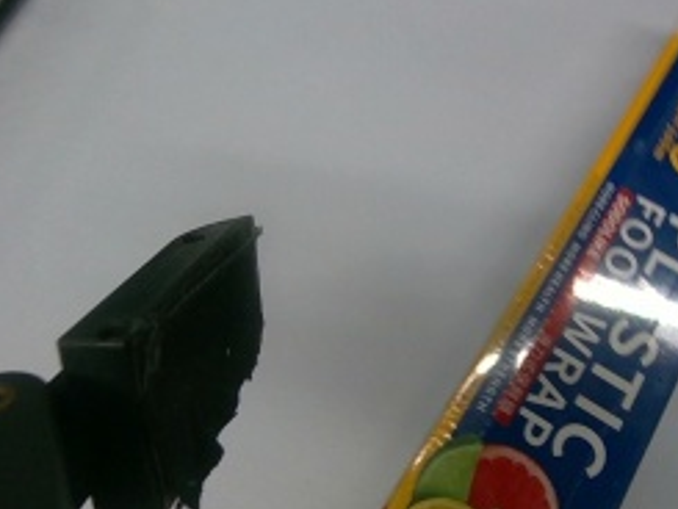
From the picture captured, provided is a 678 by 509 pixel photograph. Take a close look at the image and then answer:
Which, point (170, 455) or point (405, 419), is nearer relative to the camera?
point (170, 455)

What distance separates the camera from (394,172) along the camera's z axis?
0.861 ft

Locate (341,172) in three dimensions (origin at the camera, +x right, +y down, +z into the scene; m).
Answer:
(0.002, -0.036, 0.266)

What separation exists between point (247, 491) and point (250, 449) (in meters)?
0.01

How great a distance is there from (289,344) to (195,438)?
0.515 feet

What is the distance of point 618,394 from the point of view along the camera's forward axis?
0.530 ft

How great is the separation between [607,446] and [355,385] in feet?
0.32

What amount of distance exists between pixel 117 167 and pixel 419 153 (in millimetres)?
134

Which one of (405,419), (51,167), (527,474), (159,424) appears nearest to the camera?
(159,424)

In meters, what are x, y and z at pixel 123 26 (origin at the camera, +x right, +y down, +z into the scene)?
(-0.108, -0.116, 0.319)

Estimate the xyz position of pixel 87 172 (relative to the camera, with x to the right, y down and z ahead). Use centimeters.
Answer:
(-11.0, -3.7, 28.4)

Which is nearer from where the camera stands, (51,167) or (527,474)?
(527,474)

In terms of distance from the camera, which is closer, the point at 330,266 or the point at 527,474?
the point at 527,474

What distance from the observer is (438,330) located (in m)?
0.23

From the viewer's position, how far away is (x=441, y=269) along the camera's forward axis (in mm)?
241

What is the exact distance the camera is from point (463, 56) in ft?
0.93

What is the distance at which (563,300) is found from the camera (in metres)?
0.17

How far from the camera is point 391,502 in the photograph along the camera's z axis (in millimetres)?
161

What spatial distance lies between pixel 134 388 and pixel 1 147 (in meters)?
0.27

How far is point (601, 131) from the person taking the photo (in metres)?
0.26

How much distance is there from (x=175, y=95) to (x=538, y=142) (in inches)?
6.74

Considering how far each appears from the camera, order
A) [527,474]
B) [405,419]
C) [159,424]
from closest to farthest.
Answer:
[159,424]
[527,474]
[405,419]

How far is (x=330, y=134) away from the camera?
27.5 centimetres
